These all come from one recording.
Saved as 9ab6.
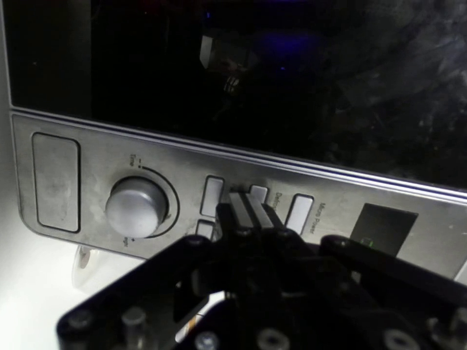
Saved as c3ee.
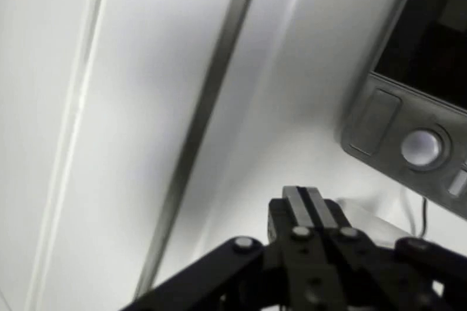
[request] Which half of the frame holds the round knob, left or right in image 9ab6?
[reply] left
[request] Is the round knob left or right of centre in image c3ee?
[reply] right
